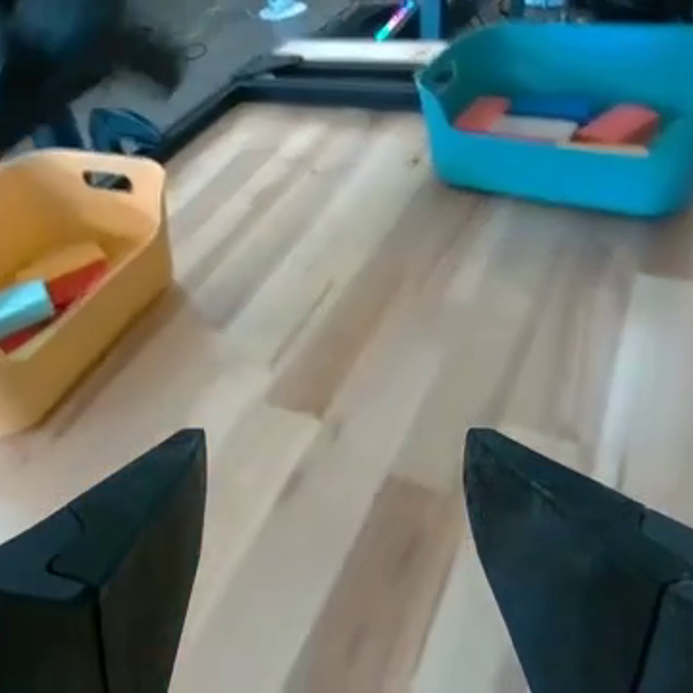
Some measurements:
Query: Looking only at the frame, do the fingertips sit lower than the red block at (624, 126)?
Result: yes
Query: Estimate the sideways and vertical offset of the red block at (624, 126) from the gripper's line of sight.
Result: 9.2 in to the right; 2.2 in up
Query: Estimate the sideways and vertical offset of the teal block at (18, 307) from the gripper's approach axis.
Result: 7.2 in to the left; 2.1 in down
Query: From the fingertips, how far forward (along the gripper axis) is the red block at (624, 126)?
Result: 14.9 in
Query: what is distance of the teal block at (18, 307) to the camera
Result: 15.8 in
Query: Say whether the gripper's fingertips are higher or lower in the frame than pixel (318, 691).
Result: higher
